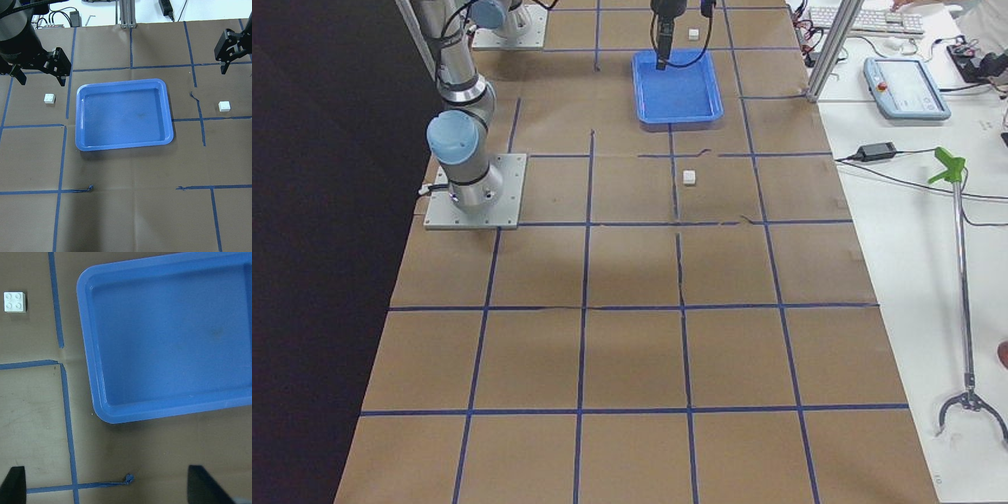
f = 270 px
axial distance tip to the tray seen at (85, 327)	11.6 inches
fingertip line-up move for the tray seen at (85, 327)	Left by 0.7 inches and up by 4.0 inches
